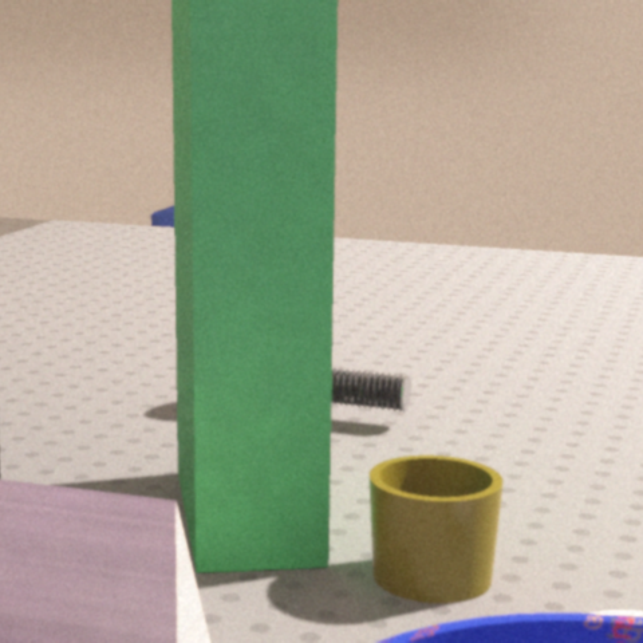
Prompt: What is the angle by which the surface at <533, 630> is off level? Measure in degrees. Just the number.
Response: 86

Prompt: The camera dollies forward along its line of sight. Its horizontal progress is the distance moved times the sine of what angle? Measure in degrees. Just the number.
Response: 76

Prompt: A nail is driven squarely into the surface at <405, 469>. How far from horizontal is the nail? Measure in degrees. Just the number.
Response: 3

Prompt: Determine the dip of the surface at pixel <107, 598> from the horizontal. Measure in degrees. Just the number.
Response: 90

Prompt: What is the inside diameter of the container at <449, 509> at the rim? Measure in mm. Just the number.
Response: 34

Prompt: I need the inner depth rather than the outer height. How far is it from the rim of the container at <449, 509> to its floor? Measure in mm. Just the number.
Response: 29

